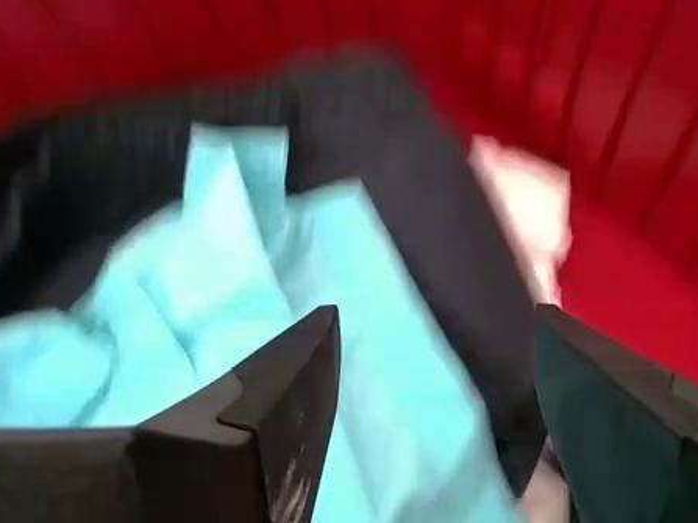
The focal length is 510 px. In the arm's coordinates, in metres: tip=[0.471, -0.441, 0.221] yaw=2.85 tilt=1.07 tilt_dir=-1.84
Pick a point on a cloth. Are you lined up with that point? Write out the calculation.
Cloth: pixel (244, 256)
Going straight down, the gripper lands at: (426, 448)
Gap right in the picture: about -0.067 m
Gap up in the picture: about 0.066 m
Picture right, in the arm's axes = (cos(yaw), sin(yaw)) = (cos(2.85), sin(2.85)) = (-0.958, 0.287)
Picture up, in the arm's axes = (-sin(yaw), cos(yaw)) = (-0.287, -0.958)
Move = gap right * picture right + gap up * picture up = -0.067 * (-0.958, 0.287) + 0.066 * (-0.287, -0.958) = (0.045, -0.082) m
New position = tip + move = (0.471, -0.441) + (0.045, -0.082) = (0.516, -0.523) m
Length of the move = sqrt(0.045^2 + (-0.082)^2) = 0.094 m
Lined up (within 0.02 m)? 0.094 >= 0.02, so no
